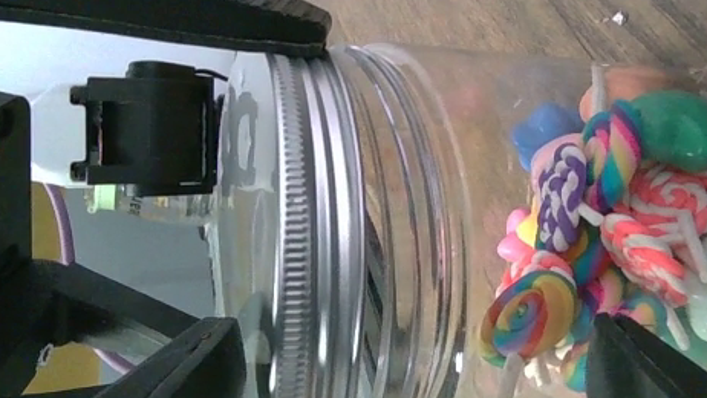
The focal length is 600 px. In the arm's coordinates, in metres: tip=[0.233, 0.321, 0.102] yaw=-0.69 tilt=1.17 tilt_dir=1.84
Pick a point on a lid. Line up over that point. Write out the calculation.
Lid: pixel (288, 228)
Where the gripper would land: (415, 351)
Gap right in the image ≈ 0.000 m
Gap up in the image ≈ 0.019 m
Image right, in the arm's axes = (cos(yaw), sin(yaw)) = (cos(-0.69), sin(-0.69)) = (0.771, -0.637)
Image up, in the arm's axes = (-sin(yaw), cos(yaw)) = (0.637, 0.771)
Move = gap right * image right + gap up * image up = 0.000 * (0.771, -0.637) + 0.019 * (0.637, 0.771) = (0.012, 0.015) m
Target = tip + move = (0.233, 0.321) + (0.012, 0.015) = (0.245, 0.336) m
Length of the move = sqrt(0.012^2 + 0.015^2) = 0.019 m
Already lined up (within 0.02 m)? 0.019 < 0.02, so yes
